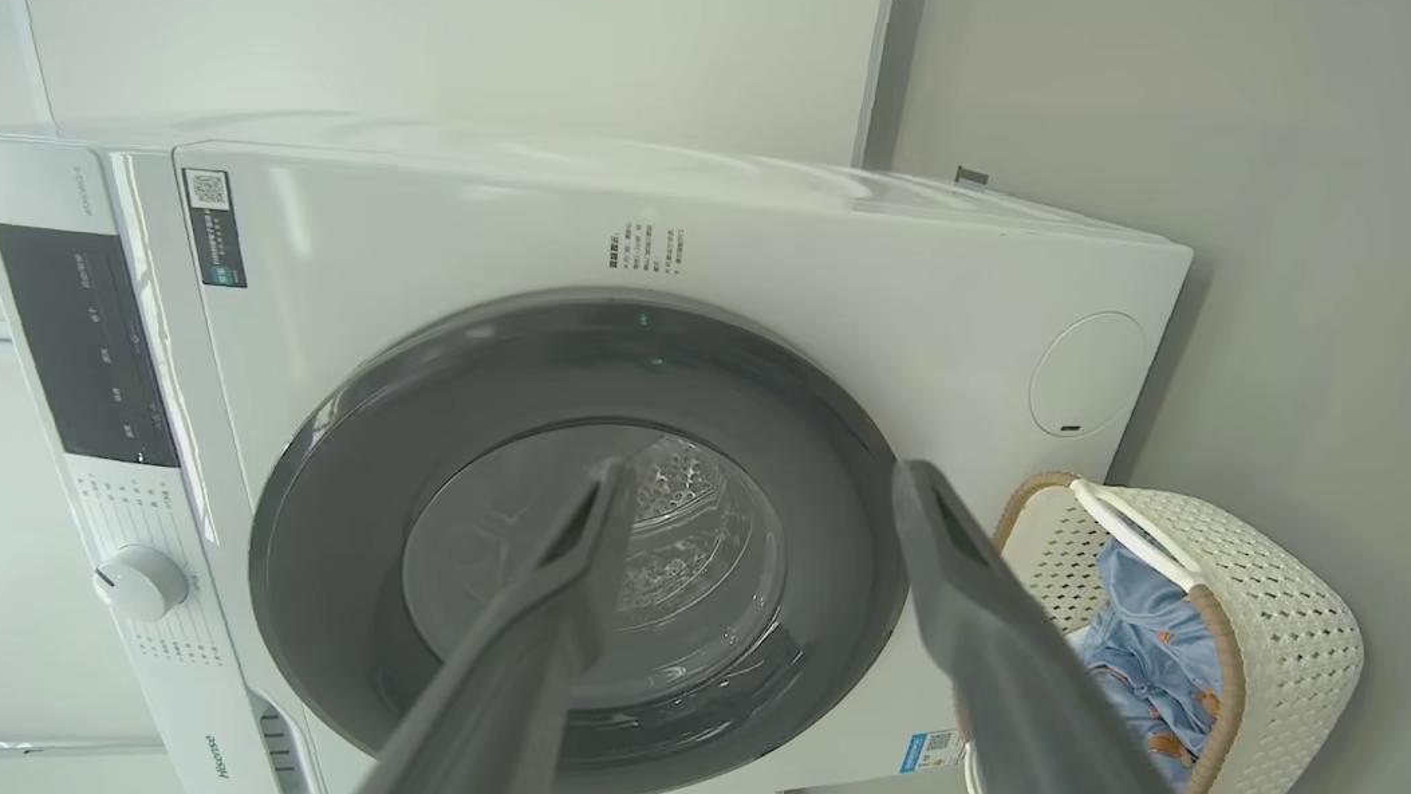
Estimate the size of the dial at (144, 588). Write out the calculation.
True size ≈ 5.1 cm
Opposite edges: (116, 553), (165, 613)
Apparent size = √((165 - 116)² + (613 - 553)²) = 77 px
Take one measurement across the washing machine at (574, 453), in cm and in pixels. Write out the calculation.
True size ≈ 77.6 cm
Opposite edges: (65, 485), (1126, 419)
Apparent size = √((1126 - 65)² + (485 - 419)²) = 1063 px
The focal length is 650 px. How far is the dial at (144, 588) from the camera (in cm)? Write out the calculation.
Distance = focal length · true size / apparent size = 650 · 5.1 / 77 = 43.1 cm
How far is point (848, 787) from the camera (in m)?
1.20
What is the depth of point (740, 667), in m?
0.59
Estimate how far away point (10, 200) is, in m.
0.32
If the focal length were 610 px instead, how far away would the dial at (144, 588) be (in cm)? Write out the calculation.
Distance = focal length · true size / apparent size = 610 · 5.1 / 77 = 40.4 cm
